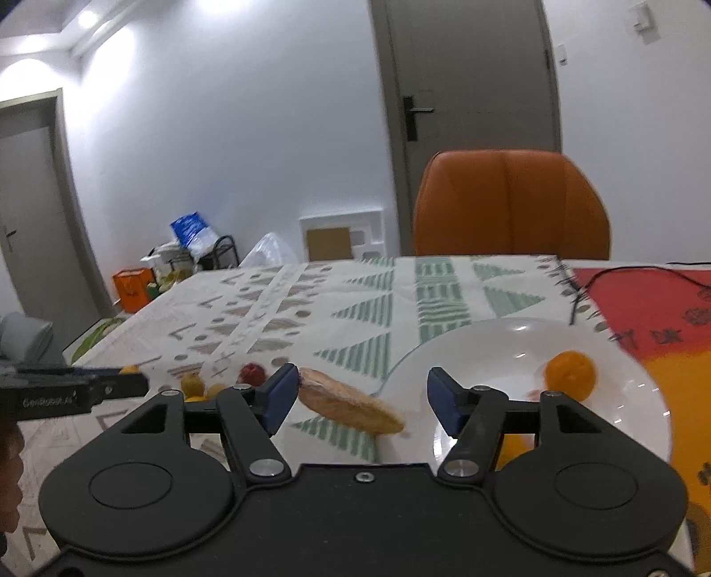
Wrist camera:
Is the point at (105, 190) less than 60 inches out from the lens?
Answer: nope
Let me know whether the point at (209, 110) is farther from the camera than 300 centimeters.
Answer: nope
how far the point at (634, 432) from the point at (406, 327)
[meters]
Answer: roughly 0.246 meters
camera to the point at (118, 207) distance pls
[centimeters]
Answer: roughly 198.1 centimeters
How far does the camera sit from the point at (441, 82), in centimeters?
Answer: roughly 134.7 centimeters
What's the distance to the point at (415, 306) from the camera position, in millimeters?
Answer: roughly 383 millimeters
